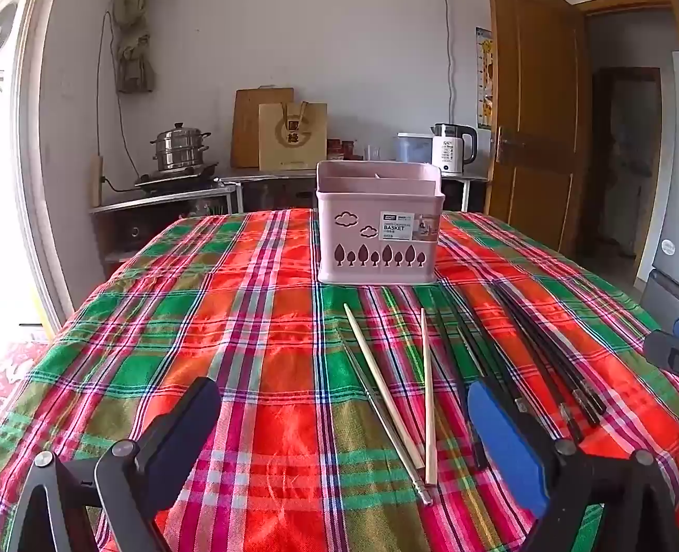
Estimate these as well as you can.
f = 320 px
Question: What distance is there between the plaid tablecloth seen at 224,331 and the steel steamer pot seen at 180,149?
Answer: 1.307 m.

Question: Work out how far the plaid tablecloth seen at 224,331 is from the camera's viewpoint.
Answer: 0.288 m.

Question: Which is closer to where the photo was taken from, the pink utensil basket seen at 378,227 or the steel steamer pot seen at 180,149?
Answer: The pink utensil basket.

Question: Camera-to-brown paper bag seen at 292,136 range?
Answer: 1.343 m.

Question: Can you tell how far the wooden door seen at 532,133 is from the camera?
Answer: 1.282 m.

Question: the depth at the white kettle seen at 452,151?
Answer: 1.264 m.

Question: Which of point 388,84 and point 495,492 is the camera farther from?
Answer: Point 388,84.

